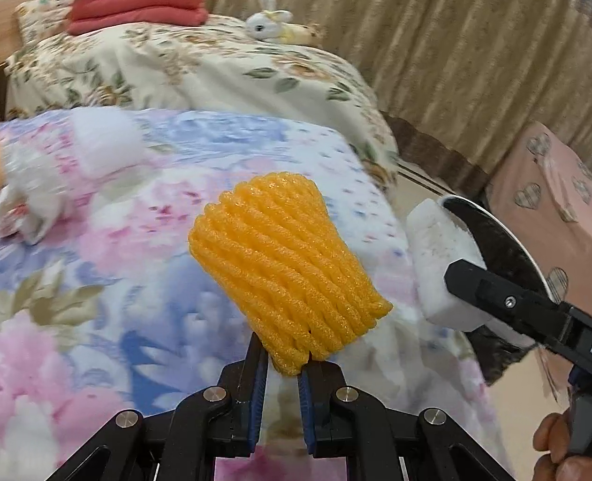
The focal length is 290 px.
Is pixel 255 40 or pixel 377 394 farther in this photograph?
pixel 255 40

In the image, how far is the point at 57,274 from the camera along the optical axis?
13.7cm

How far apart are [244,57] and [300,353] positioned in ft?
2.587

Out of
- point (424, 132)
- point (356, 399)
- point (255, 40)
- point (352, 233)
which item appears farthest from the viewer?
point (424, 132)

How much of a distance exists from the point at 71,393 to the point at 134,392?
36 mm

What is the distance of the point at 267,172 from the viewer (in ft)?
0.913

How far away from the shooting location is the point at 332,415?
6.8cm

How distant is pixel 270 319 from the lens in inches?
3.61

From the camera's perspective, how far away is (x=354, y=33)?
1.373 m

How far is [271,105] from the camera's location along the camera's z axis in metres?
0.668

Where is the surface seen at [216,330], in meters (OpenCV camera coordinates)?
(-0.044, 0.049, 0.151)

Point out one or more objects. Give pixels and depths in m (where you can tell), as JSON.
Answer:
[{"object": "yellow foam net", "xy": [283, 268]}, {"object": "floral bed", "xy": [58, 286], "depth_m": 0.132}]

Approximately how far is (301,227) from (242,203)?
0.023 m

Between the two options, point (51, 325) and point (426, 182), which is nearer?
point (51, 325)

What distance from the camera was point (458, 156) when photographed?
1.709m

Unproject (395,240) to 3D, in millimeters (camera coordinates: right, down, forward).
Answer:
(94, -1, 262)

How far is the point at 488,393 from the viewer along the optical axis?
0.171m

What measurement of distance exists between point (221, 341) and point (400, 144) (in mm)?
1931
